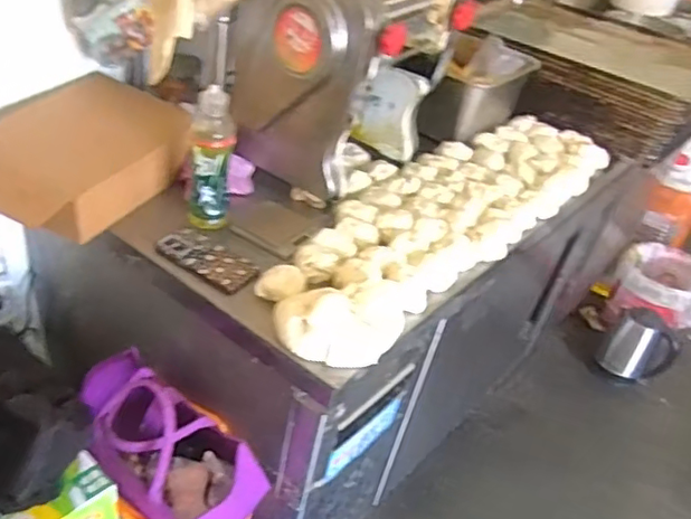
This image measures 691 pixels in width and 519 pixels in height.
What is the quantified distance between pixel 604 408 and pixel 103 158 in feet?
5.657

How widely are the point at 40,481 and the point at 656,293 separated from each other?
79.81 inches

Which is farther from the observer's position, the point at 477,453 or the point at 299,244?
the point at 477,453

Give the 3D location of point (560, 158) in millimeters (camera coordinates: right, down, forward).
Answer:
(433, -199, 1488)

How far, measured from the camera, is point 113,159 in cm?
113.1

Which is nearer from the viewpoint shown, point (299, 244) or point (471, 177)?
point (299, 244)

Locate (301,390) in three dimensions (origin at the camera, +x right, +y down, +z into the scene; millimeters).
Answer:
(-66, 192, 937)

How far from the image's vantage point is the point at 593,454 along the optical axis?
2.010 metres

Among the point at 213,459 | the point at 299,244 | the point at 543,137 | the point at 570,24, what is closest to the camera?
the point at 213,459

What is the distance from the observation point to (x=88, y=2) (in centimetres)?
117.0

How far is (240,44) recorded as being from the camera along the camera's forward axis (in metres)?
1.205

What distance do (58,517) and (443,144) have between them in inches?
41.60

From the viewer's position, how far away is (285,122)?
120.0 centimetres

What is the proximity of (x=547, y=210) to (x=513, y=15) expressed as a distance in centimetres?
91.4

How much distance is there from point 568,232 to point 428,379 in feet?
1.819

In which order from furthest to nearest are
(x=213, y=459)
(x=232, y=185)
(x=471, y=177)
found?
(x=471, y=177)
(x=232, y=185)
(x=213, y=459)

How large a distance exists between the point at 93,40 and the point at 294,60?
384mm

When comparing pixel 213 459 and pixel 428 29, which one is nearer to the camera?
pixel 213 459

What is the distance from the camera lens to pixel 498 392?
186.9 cm

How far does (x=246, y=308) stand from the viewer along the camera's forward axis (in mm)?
973

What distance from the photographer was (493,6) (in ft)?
6.692

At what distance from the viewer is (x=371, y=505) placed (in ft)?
4.701

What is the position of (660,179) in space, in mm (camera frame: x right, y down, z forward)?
(1006, -242, 2388)
